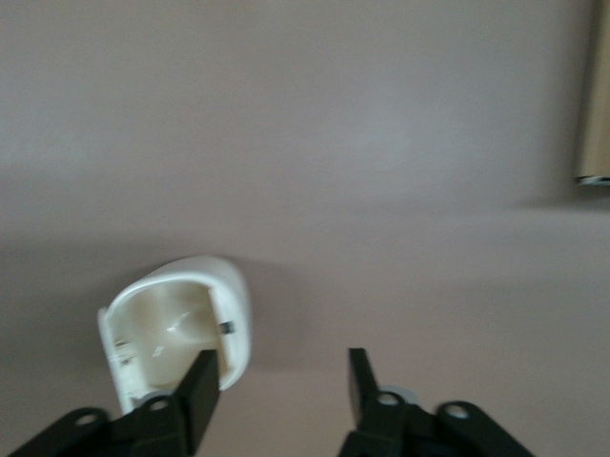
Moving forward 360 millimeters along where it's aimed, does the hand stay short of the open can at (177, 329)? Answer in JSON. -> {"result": false}
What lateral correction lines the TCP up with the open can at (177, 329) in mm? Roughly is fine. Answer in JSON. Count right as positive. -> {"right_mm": -138}
